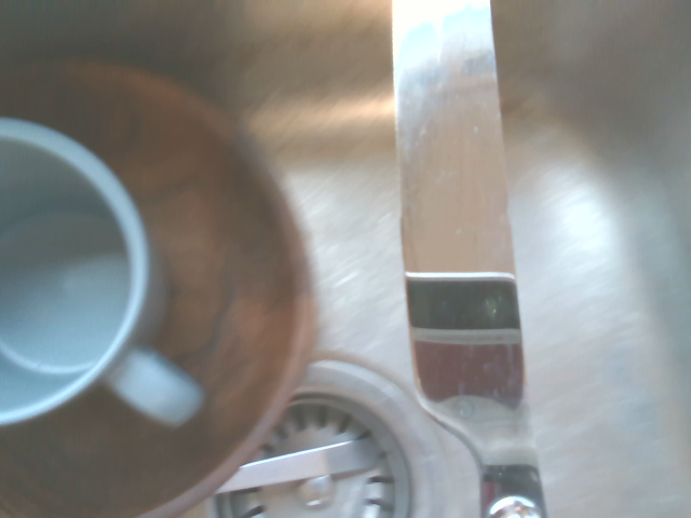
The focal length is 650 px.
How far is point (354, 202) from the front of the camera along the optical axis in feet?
1.031

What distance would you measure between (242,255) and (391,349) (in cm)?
8.2

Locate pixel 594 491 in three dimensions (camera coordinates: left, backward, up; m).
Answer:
(-0.108, -0.288, -0.104)

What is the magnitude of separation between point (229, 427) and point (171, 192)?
10.4 cm

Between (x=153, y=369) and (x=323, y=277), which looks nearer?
(x=153, y=369)

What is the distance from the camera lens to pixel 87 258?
279mm

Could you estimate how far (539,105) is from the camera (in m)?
0.324

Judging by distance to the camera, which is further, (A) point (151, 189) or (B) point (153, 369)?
(A) point (151, 189)

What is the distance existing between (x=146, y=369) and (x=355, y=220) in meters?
0.136

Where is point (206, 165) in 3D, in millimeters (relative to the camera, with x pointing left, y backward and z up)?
(60, -281, 37)

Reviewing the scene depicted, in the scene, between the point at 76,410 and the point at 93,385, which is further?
the point at 76,410

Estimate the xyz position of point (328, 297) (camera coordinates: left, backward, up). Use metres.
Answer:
(0.009, -0.309, -0.021)

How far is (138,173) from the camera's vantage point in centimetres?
28.8

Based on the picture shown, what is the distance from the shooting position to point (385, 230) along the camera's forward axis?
0.311 meters

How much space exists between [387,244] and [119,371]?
0.480ft

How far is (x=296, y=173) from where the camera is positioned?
1.042 ft

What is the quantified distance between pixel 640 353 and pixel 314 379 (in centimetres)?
14.9

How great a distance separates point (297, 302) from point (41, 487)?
122mm

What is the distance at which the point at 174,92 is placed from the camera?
27.5 centimetres

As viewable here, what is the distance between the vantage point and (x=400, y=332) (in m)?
0.304

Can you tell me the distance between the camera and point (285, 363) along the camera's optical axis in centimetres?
25.1
